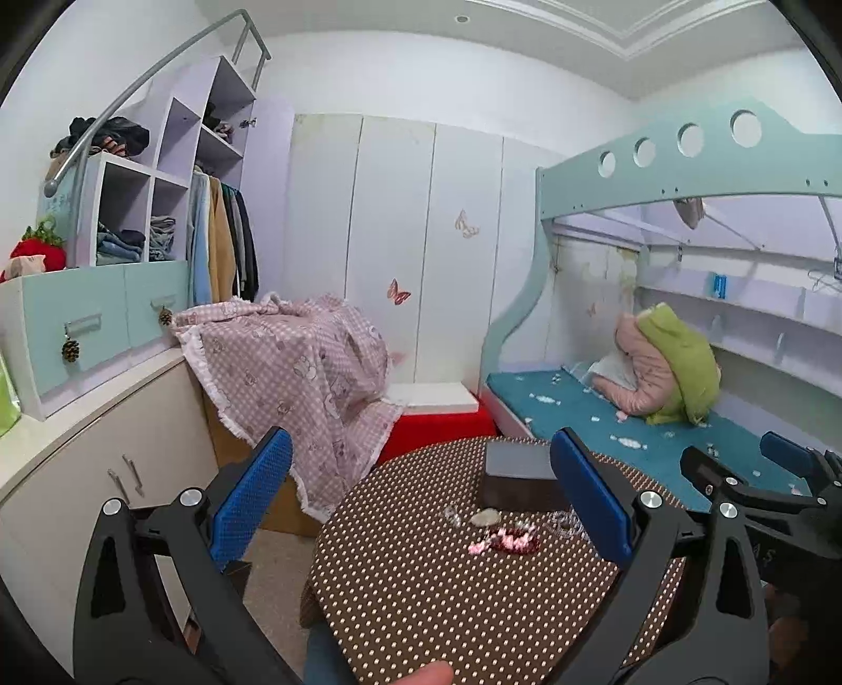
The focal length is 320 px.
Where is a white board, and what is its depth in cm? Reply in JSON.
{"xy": [396, 148], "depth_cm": 149.2}
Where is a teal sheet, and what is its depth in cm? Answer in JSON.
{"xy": [548, 400], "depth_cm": 149.8}
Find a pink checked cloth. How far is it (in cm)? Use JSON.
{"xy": [299, 367], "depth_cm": 90.1}
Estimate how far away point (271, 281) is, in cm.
147.7
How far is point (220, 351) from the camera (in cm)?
87.5
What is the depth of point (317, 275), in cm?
157.8
